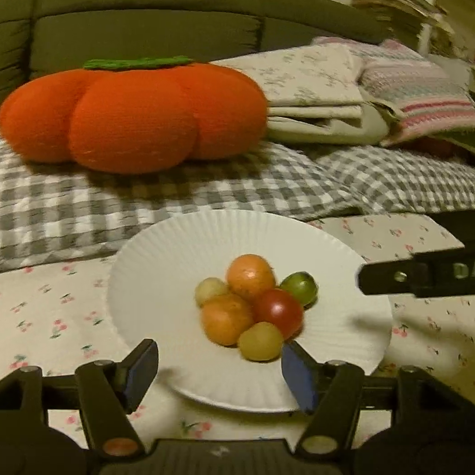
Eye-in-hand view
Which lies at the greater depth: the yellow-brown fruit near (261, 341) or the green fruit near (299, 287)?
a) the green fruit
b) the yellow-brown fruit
a

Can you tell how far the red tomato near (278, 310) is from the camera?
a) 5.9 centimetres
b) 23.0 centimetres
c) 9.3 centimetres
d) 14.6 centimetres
b

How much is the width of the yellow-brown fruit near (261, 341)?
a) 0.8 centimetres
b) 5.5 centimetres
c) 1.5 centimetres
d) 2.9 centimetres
d

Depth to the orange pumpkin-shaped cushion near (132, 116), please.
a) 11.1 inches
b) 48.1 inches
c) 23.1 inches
a

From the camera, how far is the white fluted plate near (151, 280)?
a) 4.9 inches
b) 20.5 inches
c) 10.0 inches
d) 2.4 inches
c

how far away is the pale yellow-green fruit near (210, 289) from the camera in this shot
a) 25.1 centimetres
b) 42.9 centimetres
a

